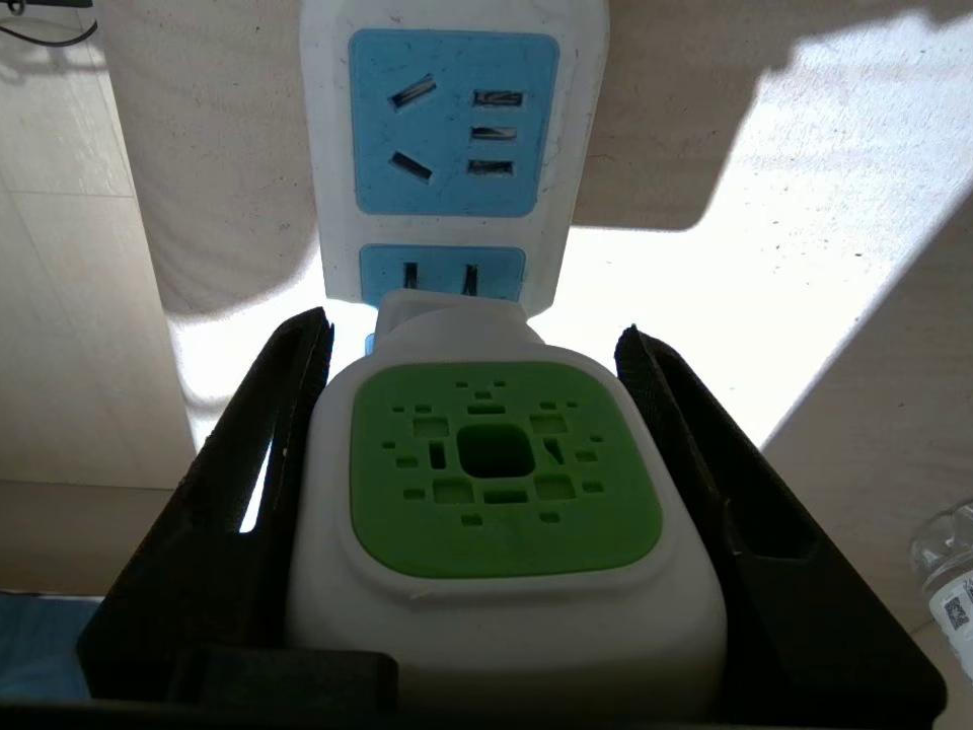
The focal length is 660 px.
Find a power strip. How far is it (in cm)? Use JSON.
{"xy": [448, 82], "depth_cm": 10.3}
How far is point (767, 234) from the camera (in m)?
0.170
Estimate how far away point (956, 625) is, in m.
0.247
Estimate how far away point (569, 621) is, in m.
0.066
